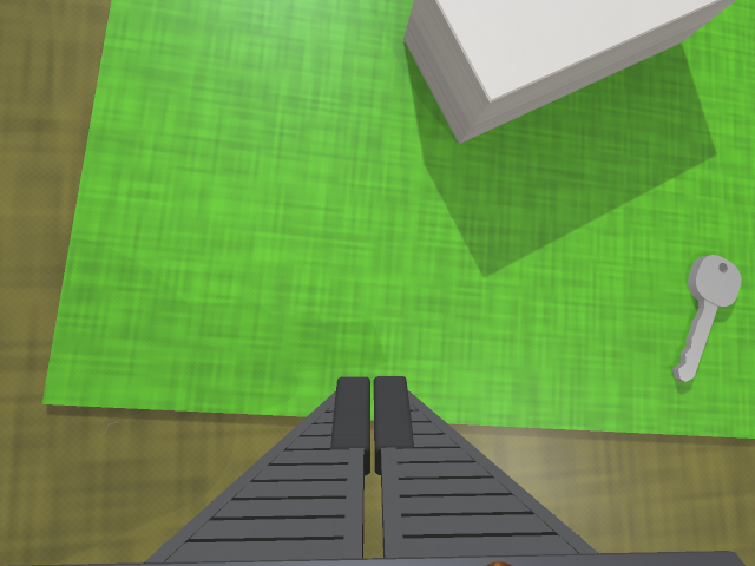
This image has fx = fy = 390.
<question>Find the offset of the point at (727, 520) from the fingertip point, expressed in the gripper frame.
A) left by 13.5 centimetres, then down by 7.8 centimetres, then forward by 1.2 centimetres B) left by 13.5 centimetres, then up by 7.8 centimetres, then forward by 1.2 centimetres C) right by 13.5 centimetres, then up by 7.8 centimetres, then forward by 1.2 centimetres D) right by 13.5 centimetres, then down by 7.8 centimetres, then forward by 1.2 centimetres</question>
<answer>D</answer>
<question>How should the jaws travel relative to themselves to get to the block?
A) left by 5.3 centimetres, then down by 8.0 centimetres, then forward by 6.5 centimetres B) right by 5.3 centimetres, then down by 8.0 centimetres, then forward by 6.5 centimetres C) right by 5.3 centimetres, then up by 8.0 centimetres, then forward by 6.5 centimetres D) left by 5.3 centimetres, then up by 8.0 centimetres, then forward by 6.5 centimetres</question>
<answer>C</answer>
<question>What is the projected distance from the fingertips to the key along the approach direction?
A) 9.3 centimetres B) 5.4 centimetres</question>
<answer>B</answer>
<question>Check: the point at (26, 399) lies to the left of the end effector?
A) No B) Yes</question>
<answer>B</answer>
<question>Where is the point at (26, 399) vertically relative to where my hand is pointing, in the wrist camera image? (Unit: centimetres)</question>
<answer>Down by 1.8 centimetres.</answer>
